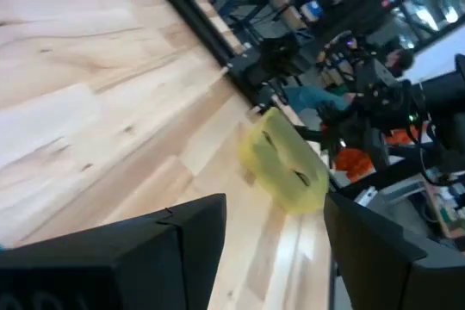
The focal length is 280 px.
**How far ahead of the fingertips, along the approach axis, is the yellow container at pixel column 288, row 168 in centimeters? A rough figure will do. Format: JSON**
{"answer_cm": 35}

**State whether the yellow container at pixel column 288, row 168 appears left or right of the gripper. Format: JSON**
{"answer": "right"}

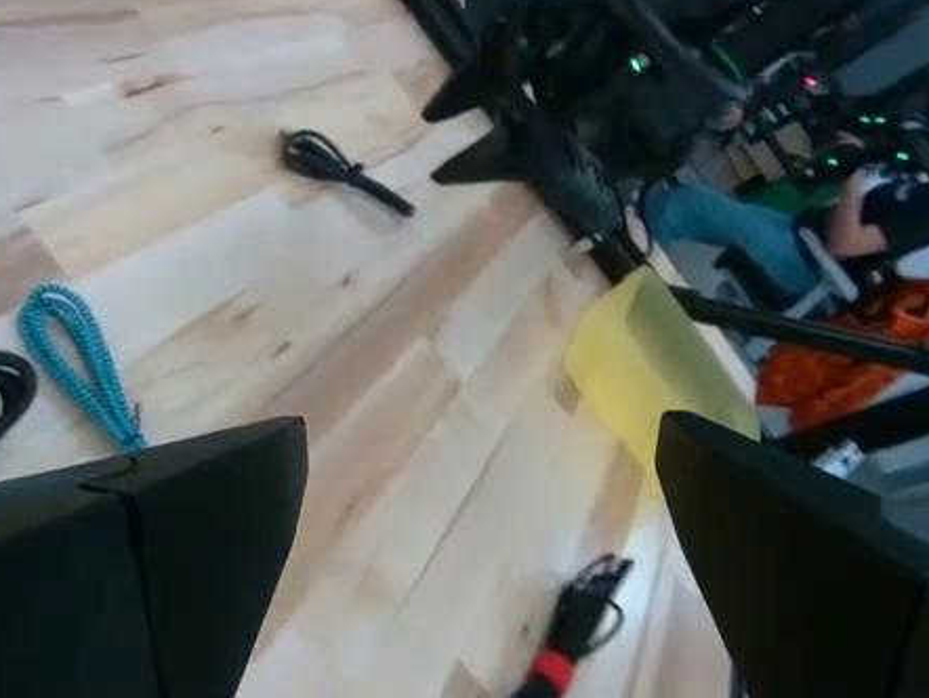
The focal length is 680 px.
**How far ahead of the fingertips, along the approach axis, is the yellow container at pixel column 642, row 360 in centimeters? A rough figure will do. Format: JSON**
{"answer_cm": 39}

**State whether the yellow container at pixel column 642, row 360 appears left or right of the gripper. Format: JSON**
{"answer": "right"}

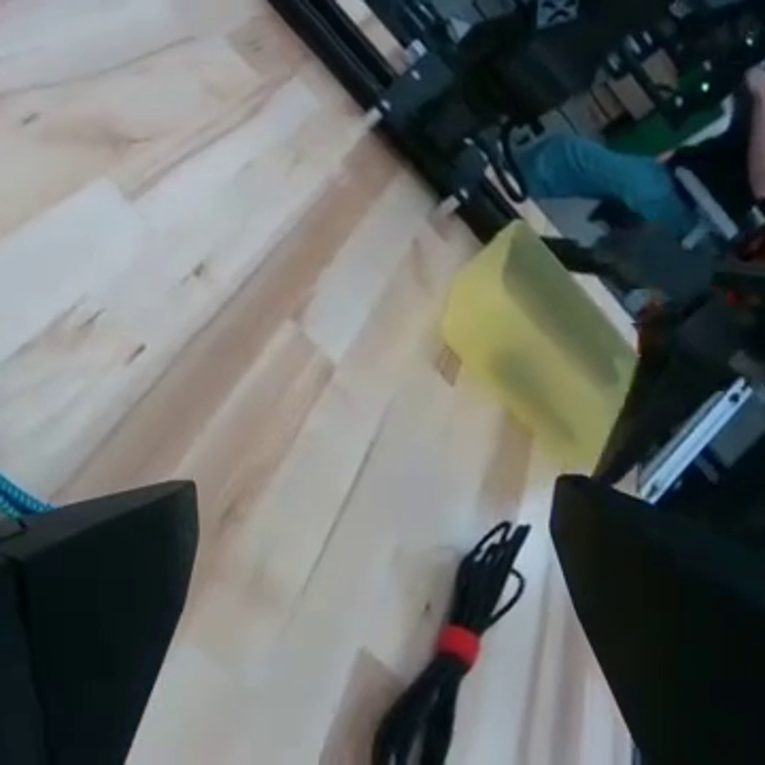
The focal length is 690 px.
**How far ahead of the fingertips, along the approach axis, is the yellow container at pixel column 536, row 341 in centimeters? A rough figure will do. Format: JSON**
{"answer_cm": 40}

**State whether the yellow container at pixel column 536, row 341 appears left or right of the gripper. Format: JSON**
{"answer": "right"}

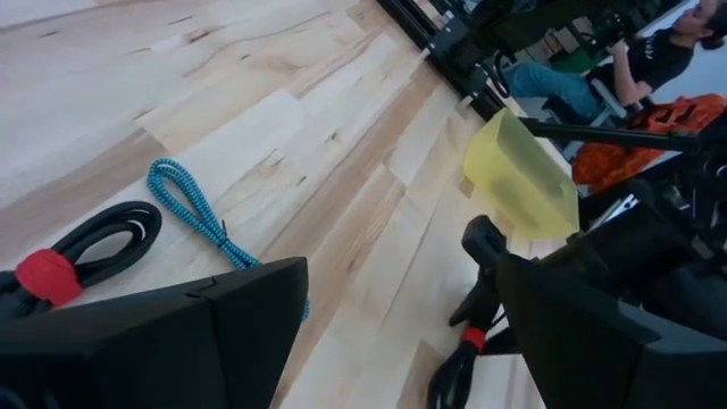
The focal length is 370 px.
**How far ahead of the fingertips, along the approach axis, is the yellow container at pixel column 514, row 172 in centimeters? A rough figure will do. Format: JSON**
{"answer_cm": 39}

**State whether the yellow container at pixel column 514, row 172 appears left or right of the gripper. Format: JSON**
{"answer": "right"}

